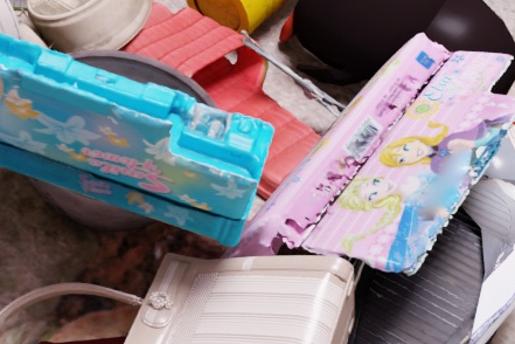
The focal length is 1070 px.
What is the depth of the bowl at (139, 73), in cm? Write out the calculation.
Edges: (158, 61), (71, 218)
Physical size ≈ 12.2 cm
Size in the image = √((158 − 71)² + (218 − 61)²) = 179 px
Distance = focal length × physical size ÷ size in the image = 1070 × 12.2 ÷ 179 = 72.9 cm
